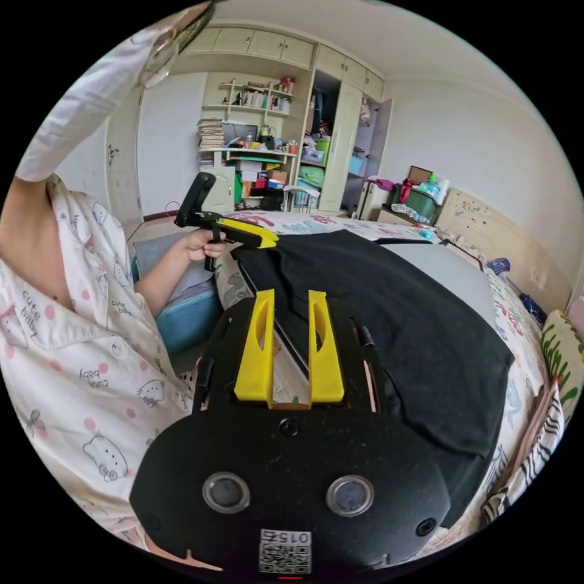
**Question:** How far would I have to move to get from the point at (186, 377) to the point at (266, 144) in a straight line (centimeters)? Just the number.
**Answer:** 239.0

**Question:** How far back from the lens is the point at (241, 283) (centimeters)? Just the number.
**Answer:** 30.9

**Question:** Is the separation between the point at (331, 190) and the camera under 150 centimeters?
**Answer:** No

